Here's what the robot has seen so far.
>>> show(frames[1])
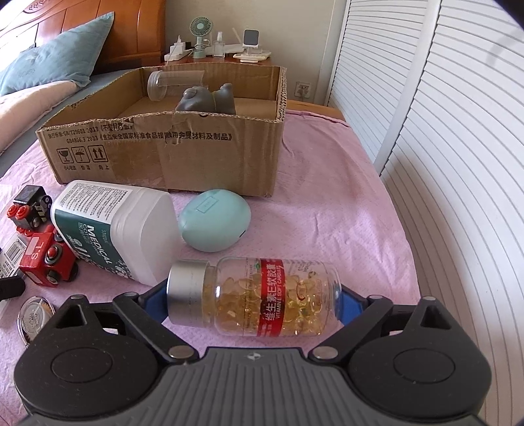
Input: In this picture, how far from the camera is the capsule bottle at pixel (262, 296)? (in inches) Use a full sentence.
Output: The range from the camera to the capsule bottle at pixel (262, 296) is 4.0 inches.
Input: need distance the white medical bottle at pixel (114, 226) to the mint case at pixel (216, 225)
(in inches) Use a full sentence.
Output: The distance of the white medical bottle at pixel (114, 226) from the mint case at pixel (216, 225) is about 3.0 inches.
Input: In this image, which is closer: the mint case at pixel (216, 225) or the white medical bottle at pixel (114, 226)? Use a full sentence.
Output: Of the white medical bottle at pixel (114, 226) and the mint case at pixel (216, 225), the one nearer the lens is the white medical bottle.
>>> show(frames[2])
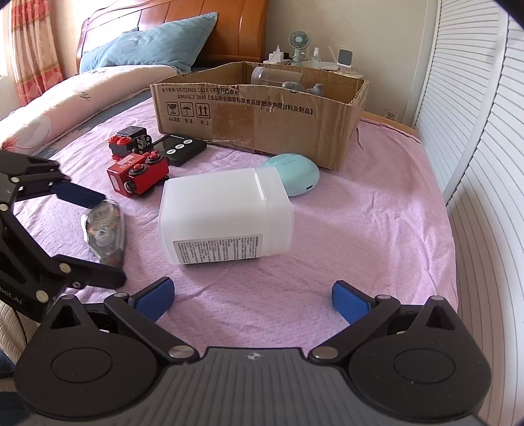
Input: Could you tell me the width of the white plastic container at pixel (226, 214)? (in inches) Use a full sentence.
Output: The white plastic container at pixel (226, 214) has a width of 3.3 inches.
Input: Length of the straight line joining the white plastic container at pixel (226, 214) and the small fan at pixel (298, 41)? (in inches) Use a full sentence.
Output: The distance of the white plastic container at pixel (226, 214) from the small fan at pixel (298, 41) is about 45.6 inches.
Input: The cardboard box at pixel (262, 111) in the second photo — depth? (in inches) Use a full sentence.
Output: The cardboard box at pixel (262, 111) in the second photo sits 9.0 inches from the camera.
